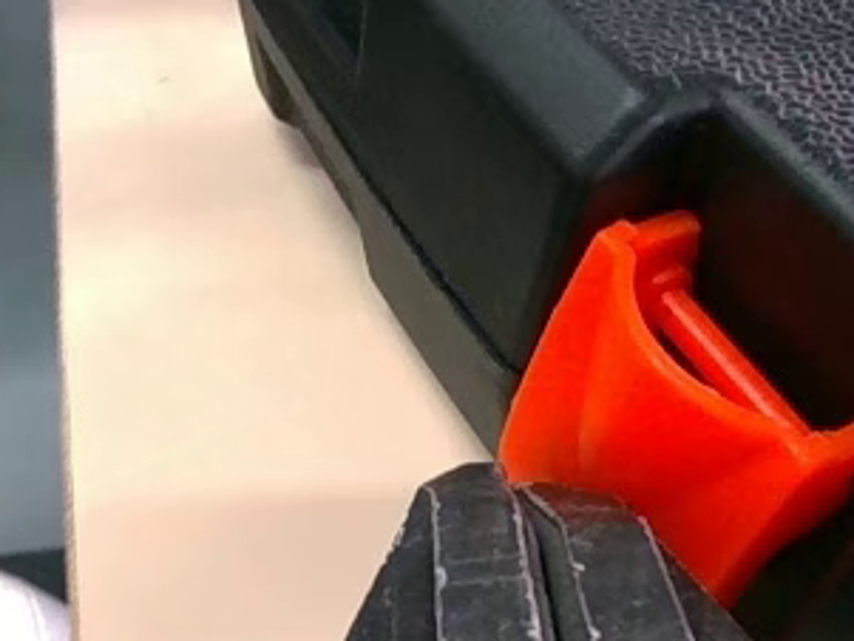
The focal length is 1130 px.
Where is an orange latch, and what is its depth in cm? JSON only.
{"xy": [639, 409], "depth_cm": 9.4}
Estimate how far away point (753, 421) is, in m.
0.089
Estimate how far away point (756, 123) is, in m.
0.104
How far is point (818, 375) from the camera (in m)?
0.101
